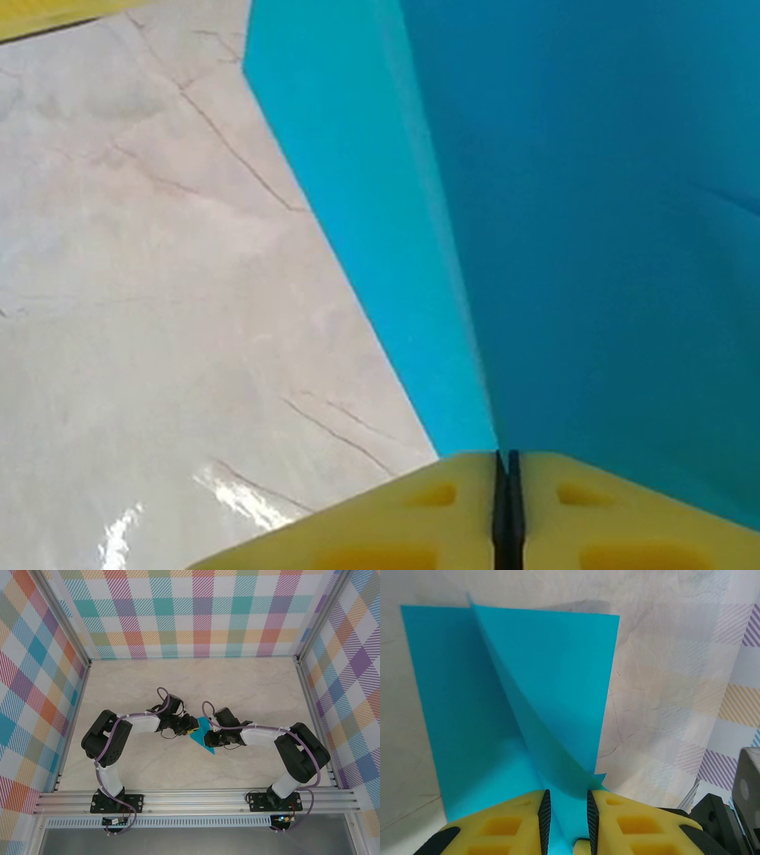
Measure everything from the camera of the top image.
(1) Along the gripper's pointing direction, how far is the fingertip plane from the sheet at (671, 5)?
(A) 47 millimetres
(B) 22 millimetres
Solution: B
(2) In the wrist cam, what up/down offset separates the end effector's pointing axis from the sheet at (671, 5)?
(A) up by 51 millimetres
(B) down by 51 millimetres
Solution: A
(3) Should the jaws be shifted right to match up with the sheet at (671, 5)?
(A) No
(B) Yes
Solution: B
